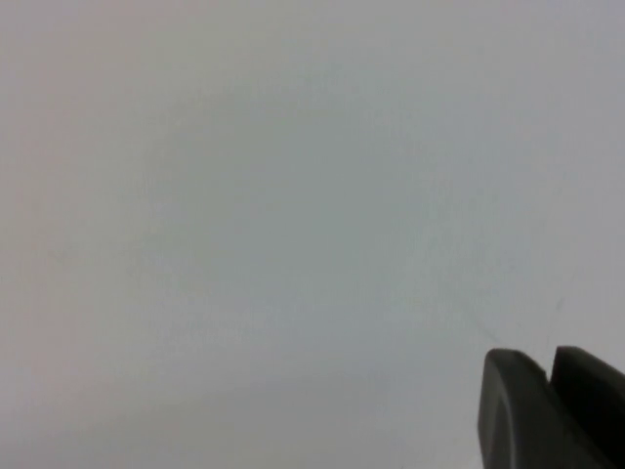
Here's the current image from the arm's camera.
### Is it the case that pixel 201,232 lies farther from the camera than pixel 284,354? Answer yes or no.
No.

### Is it the case that pixel 174,293 lies farther from the camera than pixel 405,316? Answer yes or no.
No.

### Is it the case that pixel 150,256 lies farther from the camera than pixel 378,266? Answer yes or no.
No.

### If I drew a straight line from pixel 174,293 to pixel 240,252, how long would it be? Round it.
That's roughly 5 centimetres.

### What's the camera's distance to pixel 240,252? Round it.
Looks like 36 centimetres.

